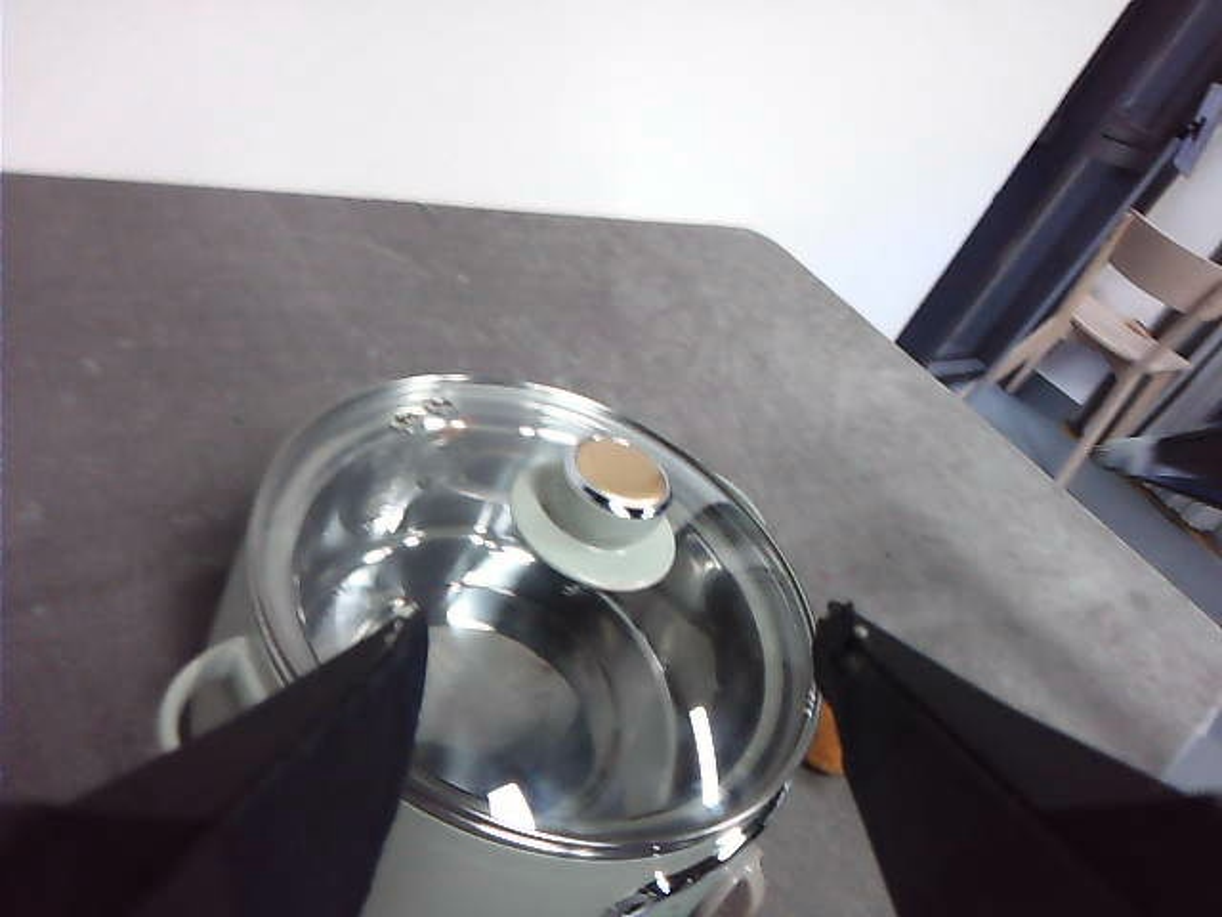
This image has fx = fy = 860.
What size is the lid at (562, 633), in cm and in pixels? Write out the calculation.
True span ~ 23.3 cm
Edge pixels: (268, 478), (796, 756)
Apparent span = sqrt((796 - 268)**2 + (756 - 478)**2) = 597 px
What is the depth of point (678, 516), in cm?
44.9
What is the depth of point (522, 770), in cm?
42.2
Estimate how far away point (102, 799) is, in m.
0.08
